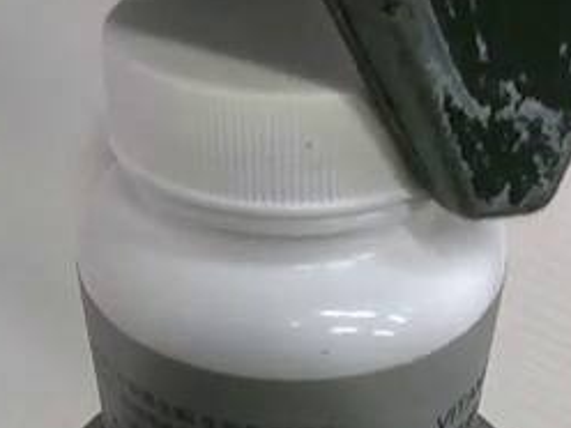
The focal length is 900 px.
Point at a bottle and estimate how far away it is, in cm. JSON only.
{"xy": [293, 311], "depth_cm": 8.8}
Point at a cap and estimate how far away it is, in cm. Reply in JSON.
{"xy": [238, 100], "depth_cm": 7.9}
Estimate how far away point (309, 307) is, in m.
0.09
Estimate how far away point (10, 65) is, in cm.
37.1
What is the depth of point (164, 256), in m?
0.09
